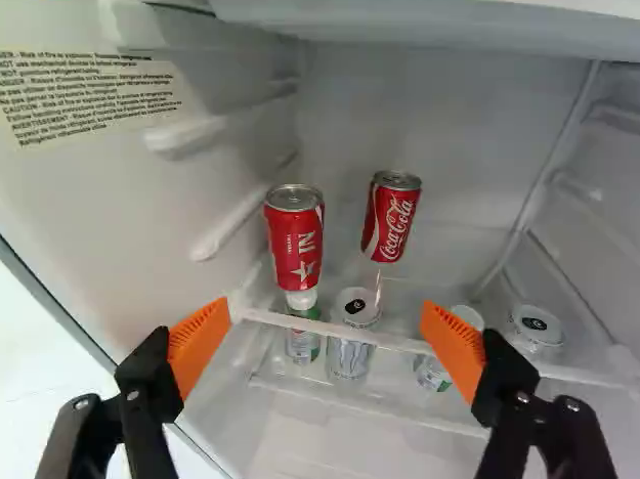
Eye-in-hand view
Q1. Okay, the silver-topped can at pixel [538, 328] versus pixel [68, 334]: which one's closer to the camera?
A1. Of the silver-topped can at pixel [538, 328] and pixel [68, 334], the camera is closer to pixel [68, 334].

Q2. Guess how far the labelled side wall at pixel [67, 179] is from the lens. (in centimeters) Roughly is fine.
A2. From where the picture was taken, the labelled side wall at pixel [67, 179] is about 11cm away.

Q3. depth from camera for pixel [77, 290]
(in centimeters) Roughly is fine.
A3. The camera sees pixel [77, 290] at a depth of 12cm.

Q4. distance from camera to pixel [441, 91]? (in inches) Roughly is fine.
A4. Along the camera's viewing axis, pixel [441, 91] is 13in out.

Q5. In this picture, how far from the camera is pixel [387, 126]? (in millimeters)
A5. The depth of pixel [387, 126] is 366mm.

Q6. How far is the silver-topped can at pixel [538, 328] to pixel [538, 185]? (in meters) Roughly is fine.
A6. Going straight from the silver-topped can at pixel [538, 328] to pixel [538, 185] covers 0.22m.

